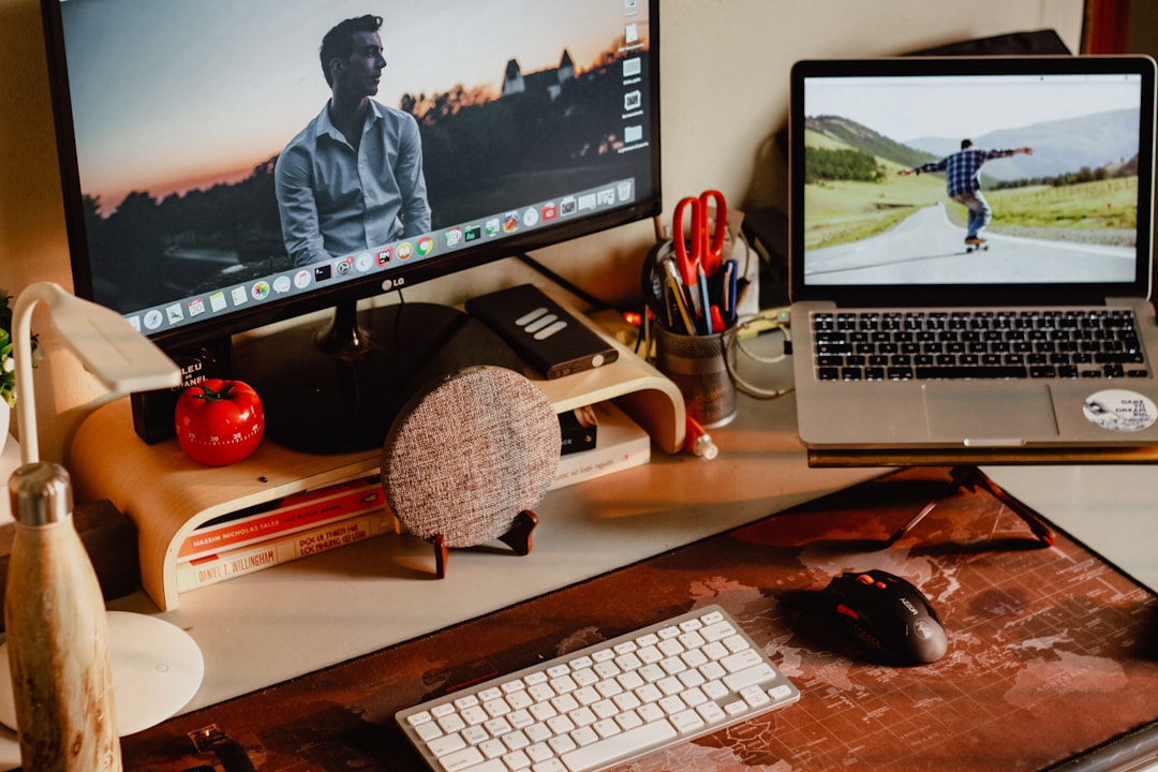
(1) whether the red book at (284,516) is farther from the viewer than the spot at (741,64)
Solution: Nope
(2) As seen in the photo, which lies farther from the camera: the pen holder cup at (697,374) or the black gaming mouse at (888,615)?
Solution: The pen holder cup
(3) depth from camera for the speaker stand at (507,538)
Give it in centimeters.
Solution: 167.4 centimeters
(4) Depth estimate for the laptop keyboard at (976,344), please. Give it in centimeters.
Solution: 176.0 centimeters
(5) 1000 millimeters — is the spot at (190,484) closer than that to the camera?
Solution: Nope
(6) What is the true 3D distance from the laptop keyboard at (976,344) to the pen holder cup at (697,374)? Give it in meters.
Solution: 0.233 meters
